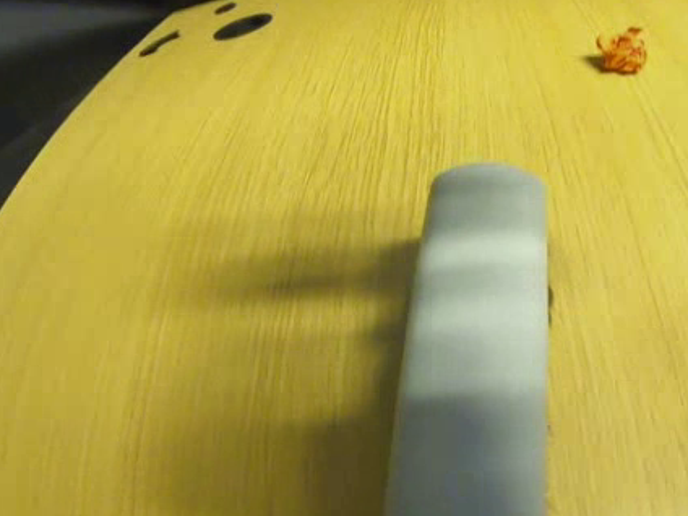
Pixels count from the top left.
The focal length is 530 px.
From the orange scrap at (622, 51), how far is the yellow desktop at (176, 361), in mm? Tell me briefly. Going straight from the orange scrap at (622, 51) to the yellow desktop at (176, 361) covers 302 mm.
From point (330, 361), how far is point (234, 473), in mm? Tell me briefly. Going straight from point (330, 361) to point (234, 473) covers 56 mm.
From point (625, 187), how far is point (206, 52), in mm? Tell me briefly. Going straight from point (625, 187) to point (206, 52) covers 354 mm.
